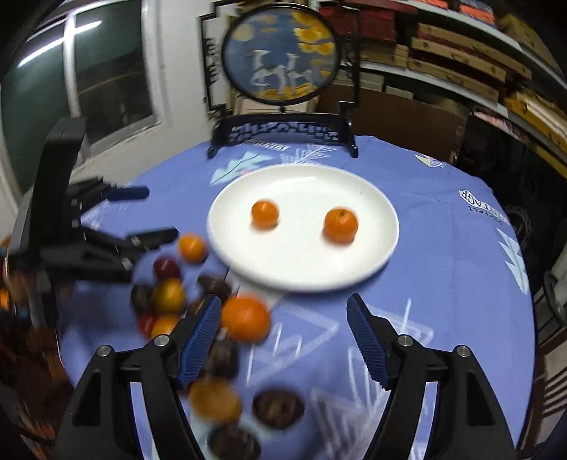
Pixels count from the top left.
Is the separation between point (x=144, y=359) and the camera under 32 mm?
No
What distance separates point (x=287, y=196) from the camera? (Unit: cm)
Maybe 34.9 cm.
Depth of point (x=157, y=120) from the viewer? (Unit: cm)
I'd say 110.1 cm.
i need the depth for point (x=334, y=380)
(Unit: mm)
It's roughly 158 mm from the lens.
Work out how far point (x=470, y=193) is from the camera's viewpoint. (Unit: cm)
About 35.5 cm from the camera.
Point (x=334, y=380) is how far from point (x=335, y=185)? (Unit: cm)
roughly 29.6 cm
